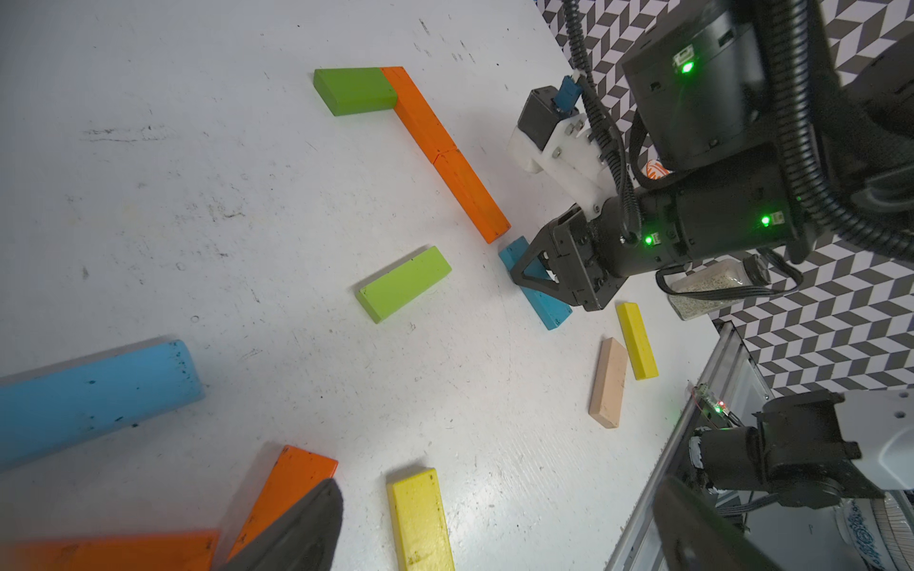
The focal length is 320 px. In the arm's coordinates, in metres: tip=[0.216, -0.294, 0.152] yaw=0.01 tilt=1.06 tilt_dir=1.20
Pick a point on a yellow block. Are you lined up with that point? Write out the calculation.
Yellow block: pixel (417, 510)
Spot straight below the gripper: (366, 482)
Gap right in the picture ~ 0.029 m
Gap up in the picture ~ -0.014 m
Picture right, in the arm's axes = (cos(yaw), sin(yaw)) = (cos(0.01), sin(0.01)) = (1.000, 0.010)
Picture up, in the arm's axes = (-sin(yaw), cos(yaw)) = (-0.010, 1.000)
Move = gap right * picture right + gap up * picture up = 0.029 * (1.000, 0.010) + (-0.014) * (-0.010, 1.000) = (0.029, -0.014) m
Target = tip + move = (0.216, -0.294) + (0.029, -0.014) = (0.245, -0.308) m
Distance to move = sqrt(0.029**2 + (-0.014)**2) = 0.032 m
Lined up (within 0.02 m)? 0.032 >= 0.02, so no
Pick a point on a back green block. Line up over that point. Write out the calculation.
Back green block: pixel (353, 90)
Spot straight below the gripper: (366, 482)
Gap right in the picture ~ -0.060 m
Gap up in the picture ~ 0.277 m
Picture right, in the arm's axes = (cos(yaw), sin(yaw)) = (cos(0.01), sin(0.01)) = (1.000, 0.010)
Picture up, in the arm's axes = (-sin(yaw), cos(yaw)) = (-0.010, 1.000)
Move = gap right * picture right + gap up * picture up = -0.060 * (1.000, 0.010) + 0.277 * (-0.010, 1.000) = (-0.063, 0.276) m
Target = tip + move = (0.216, -0.294) + (-0.063, 0.276) = (0.153, -0.018) m
Distance to move = sqrt((-0.063)**2 + 0.276**2) = 0.283 m
Lined up already (within 0.02 m)? 0.283 >= 0.02, so no
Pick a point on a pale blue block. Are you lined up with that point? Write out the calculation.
Pale blue block: pixel (160, 371)
Spot straight below the gripper: (366, 482)
Gap right in the picture ~ -0.107 m
Gap up in the picture ~ 0.044 m
Picture right, in the arm's axes = (cos(yaw), sin(yaw)) = (cos(0.01), sin(0.01)) = (1.000, 0.010)
Picture up, in the arm's axes = (-sin(yaw), cos(yaw)) = (-0.010, 1.000)
Move = gap right * picture right + gap up * picture up = -0.107 * (1.000, 0.010) + 0.044 * (-0.010, 1.000) = (-0.107, 0.043) m
Target = tip + move = (0.216, -0.294) + (-0.107, 0.043) = (0.109, -0.251) m
Distance to move = sqrt((-0.107)**2 + 0.043**2) = 0.115 m
Lined up (within 0.02 m)? 0.115 >= 0.02, so no
